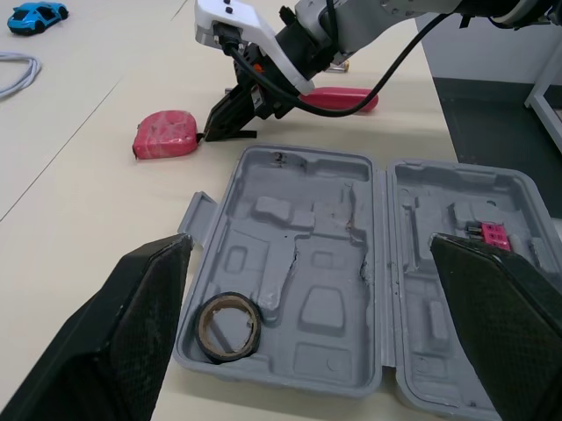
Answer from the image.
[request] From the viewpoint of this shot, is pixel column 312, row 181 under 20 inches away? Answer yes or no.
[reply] yes
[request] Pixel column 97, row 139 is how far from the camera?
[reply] 14.5 inches
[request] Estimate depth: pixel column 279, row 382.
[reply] 7.1 inches
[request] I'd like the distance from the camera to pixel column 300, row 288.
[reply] 9.3 inches
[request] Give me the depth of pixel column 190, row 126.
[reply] 13.5 inches
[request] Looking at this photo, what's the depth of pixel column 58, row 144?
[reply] 14.3 inches
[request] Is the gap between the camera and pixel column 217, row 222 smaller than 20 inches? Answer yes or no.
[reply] yes
